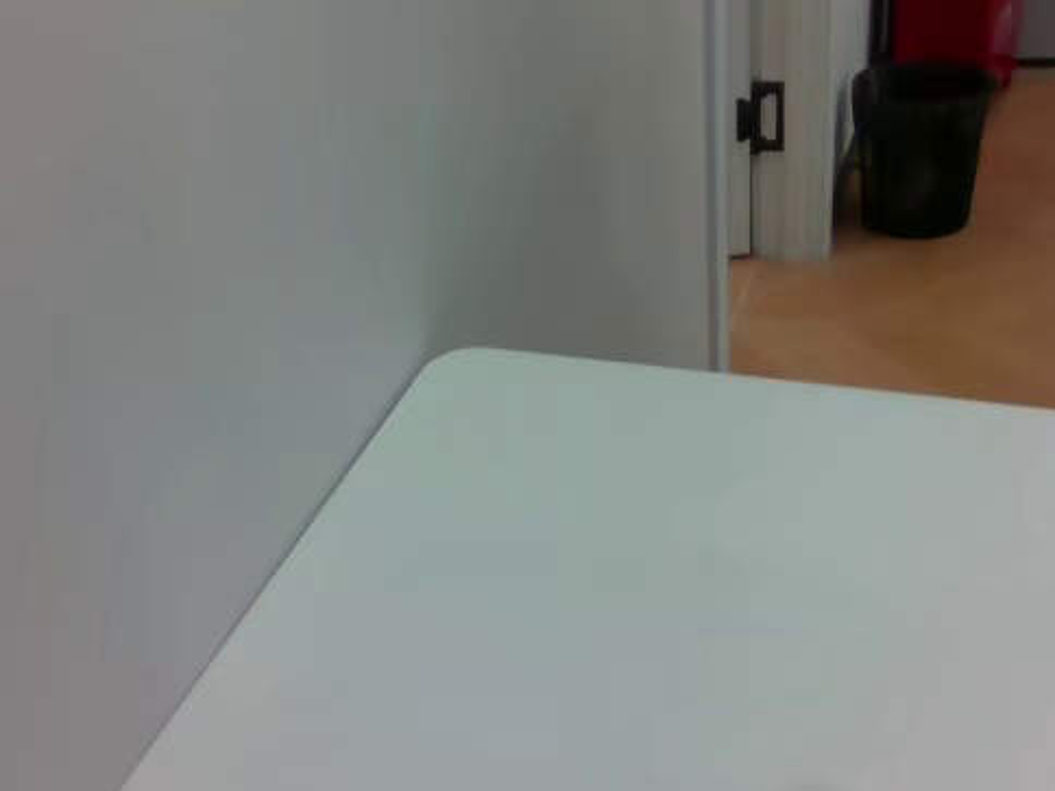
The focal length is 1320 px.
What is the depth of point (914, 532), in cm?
57.2
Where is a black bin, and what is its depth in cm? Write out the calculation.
Position in the image: (918, 147)
Endpoints: (923, 64), (923, 238)
Size in pixels = 238 − 64 = 174 px
Real size ≈ 34.2 cm
Distance from the camera = focal length × real size ÷ size in pixels = 1320 × 34.2 ÷ 174 = 259.4 cm
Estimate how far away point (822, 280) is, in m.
2.570
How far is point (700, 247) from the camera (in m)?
1.450
